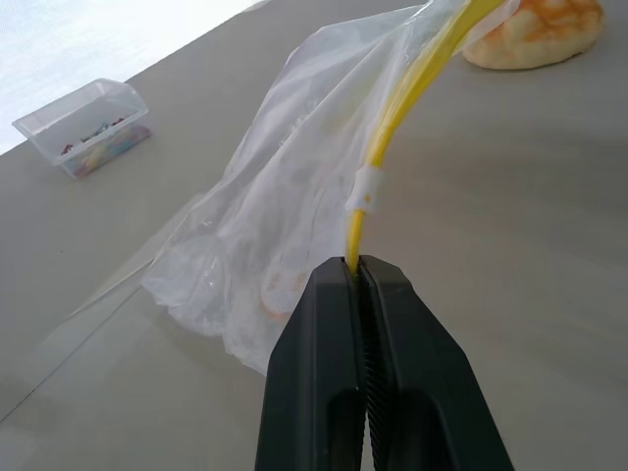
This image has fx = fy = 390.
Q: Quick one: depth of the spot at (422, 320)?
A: approx. 2.7 inches
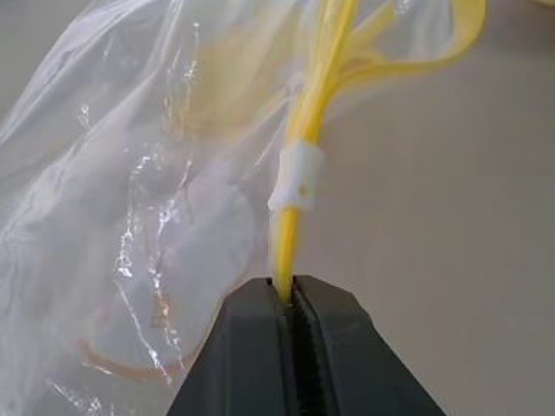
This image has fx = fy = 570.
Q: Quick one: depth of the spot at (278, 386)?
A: approx. 2.6 inches
